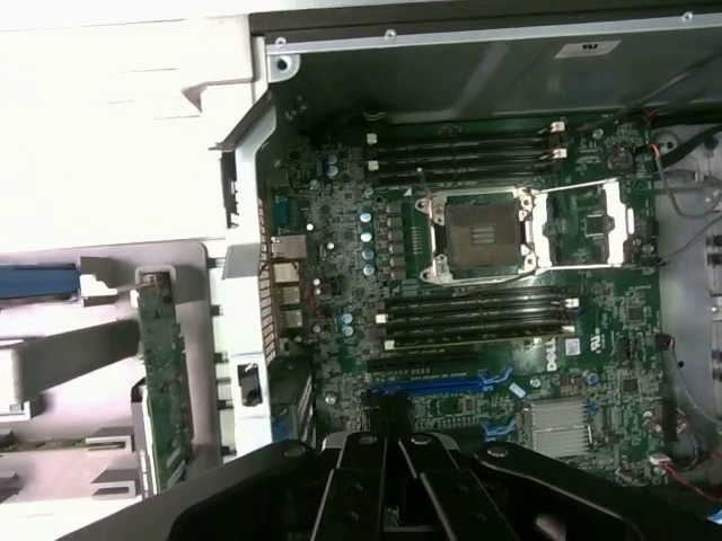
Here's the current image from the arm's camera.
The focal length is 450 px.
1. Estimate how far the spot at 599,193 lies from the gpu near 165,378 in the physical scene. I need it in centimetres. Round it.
36 cm
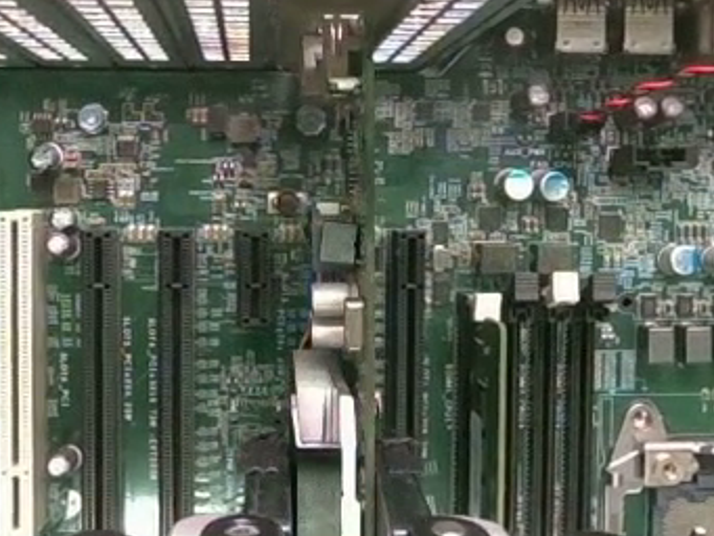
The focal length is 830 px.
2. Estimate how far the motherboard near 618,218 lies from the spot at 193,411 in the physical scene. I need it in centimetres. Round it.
13 cm
